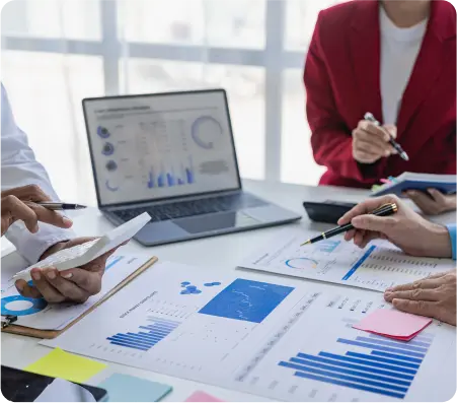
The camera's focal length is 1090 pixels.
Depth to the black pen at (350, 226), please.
1.57 m

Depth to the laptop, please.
1.80 m

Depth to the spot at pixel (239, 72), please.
2.63 m

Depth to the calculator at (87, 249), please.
1.36 m

